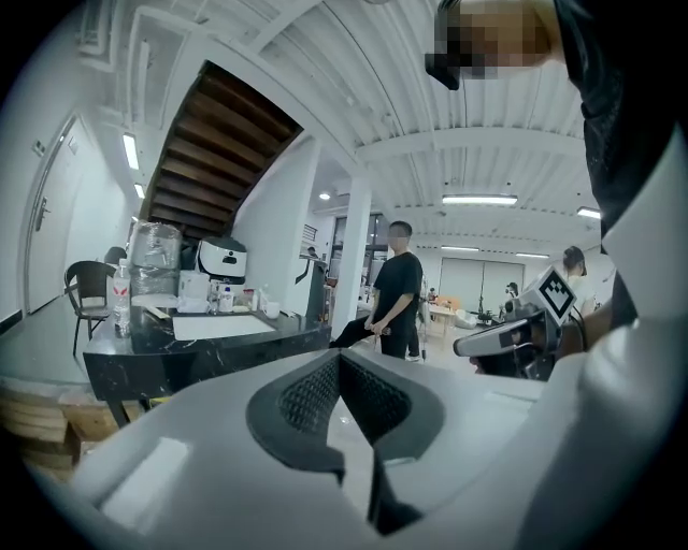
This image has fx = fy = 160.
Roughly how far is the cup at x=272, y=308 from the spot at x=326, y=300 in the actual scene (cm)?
About 153.4 centimetres.

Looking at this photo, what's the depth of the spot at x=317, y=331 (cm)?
Estimated at 81.6 centimetres.

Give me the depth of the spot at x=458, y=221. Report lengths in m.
The spot at x=458, y=221 sits about 3.539 metres away.

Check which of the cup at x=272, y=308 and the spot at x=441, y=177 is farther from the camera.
The spot at x=441, y=177 is the farther one.

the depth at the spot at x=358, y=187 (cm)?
Estimated at 222.1 centimetres.

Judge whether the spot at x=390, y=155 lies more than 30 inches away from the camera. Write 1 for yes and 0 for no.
1

